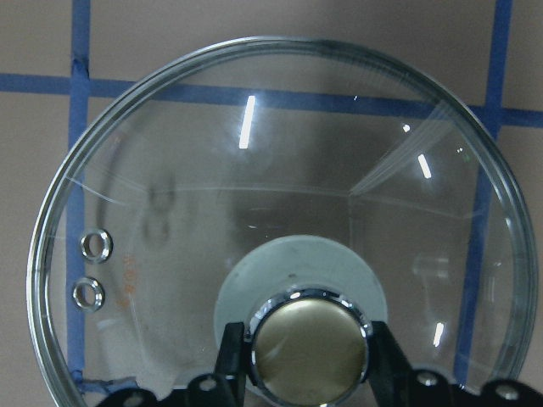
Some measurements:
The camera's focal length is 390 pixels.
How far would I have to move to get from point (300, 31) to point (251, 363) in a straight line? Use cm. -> 17.6
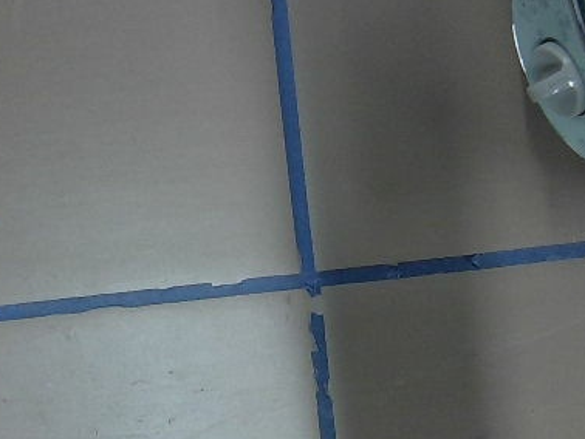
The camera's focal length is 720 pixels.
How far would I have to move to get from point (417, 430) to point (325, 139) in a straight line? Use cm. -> 19.8
